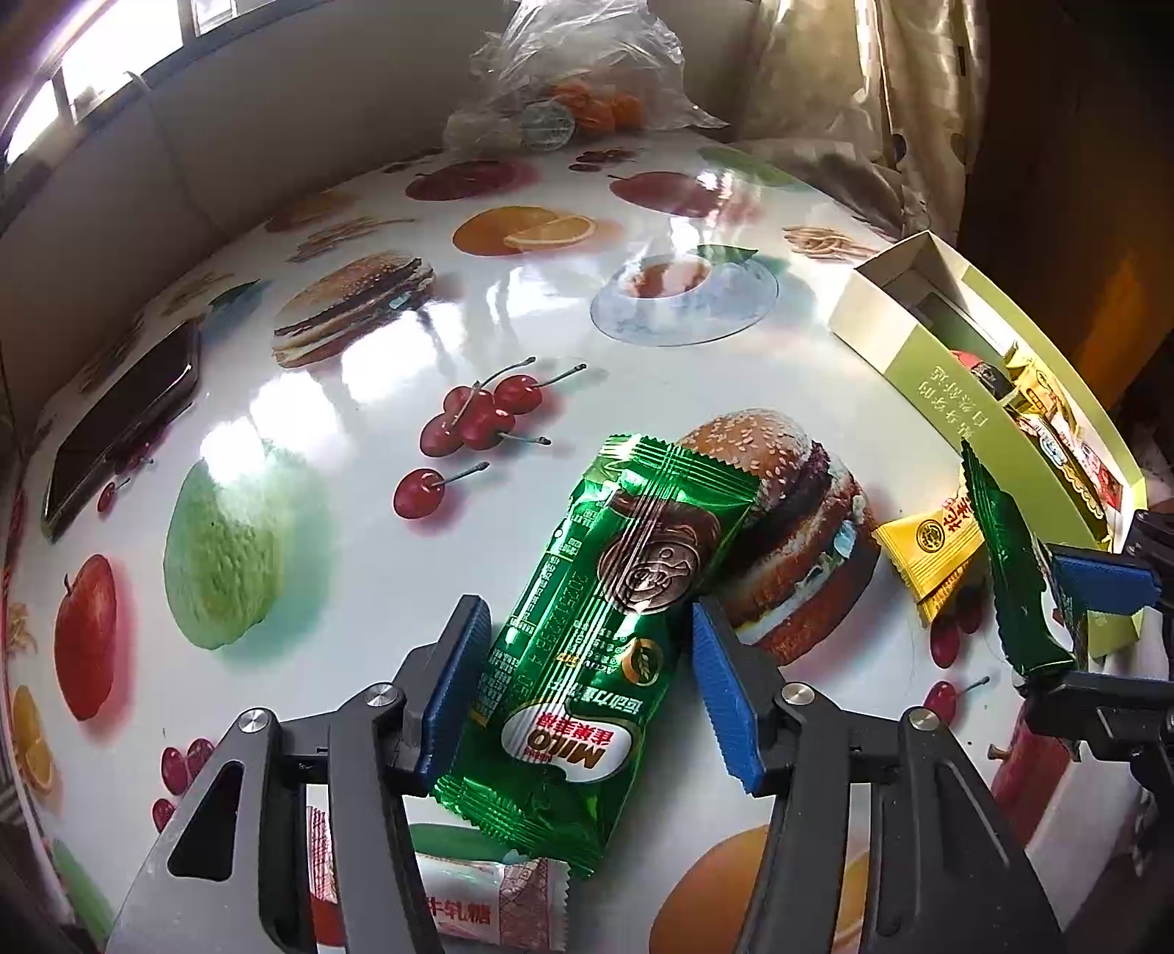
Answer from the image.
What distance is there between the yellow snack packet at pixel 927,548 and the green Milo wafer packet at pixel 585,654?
Approximately 12.0 centimetres.

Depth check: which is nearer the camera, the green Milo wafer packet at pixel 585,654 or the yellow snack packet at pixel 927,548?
The green Milo wafer packet.

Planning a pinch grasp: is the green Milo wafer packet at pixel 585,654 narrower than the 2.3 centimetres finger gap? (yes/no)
No.

